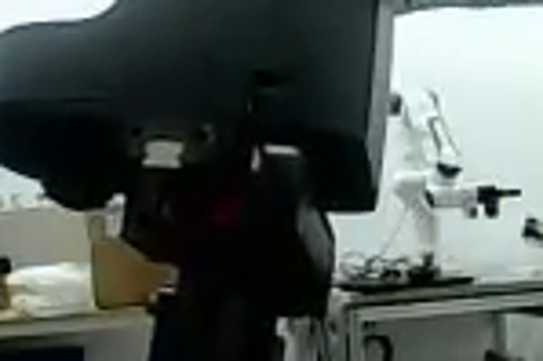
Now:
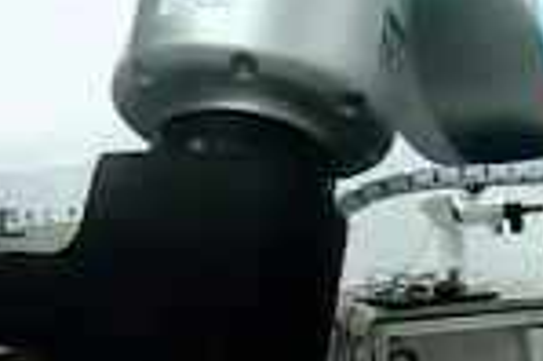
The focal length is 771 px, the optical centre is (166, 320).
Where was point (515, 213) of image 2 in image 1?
[491, 194]
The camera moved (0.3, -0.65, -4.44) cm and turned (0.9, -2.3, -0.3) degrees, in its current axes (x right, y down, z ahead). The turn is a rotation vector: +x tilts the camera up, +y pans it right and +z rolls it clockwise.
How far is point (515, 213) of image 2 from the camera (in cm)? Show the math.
Match in image 1: (491, 194)
Lens distortion: too large to triangulate
Estimated depth ≈ 252.3 cm
